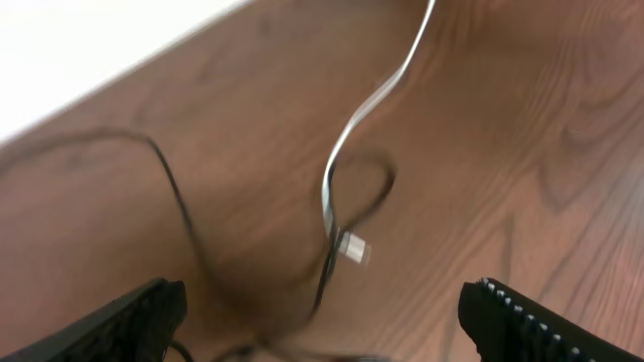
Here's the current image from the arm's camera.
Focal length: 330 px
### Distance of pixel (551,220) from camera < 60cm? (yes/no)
yes

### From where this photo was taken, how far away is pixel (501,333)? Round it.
about 9cm

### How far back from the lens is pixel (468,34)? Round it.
about 51cm

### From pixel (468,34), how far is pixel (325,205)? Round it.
about 38cm

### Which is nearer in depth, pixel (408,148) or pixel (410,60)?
pixel (408,148)

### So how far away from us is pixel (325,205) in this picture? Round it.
about 35cm

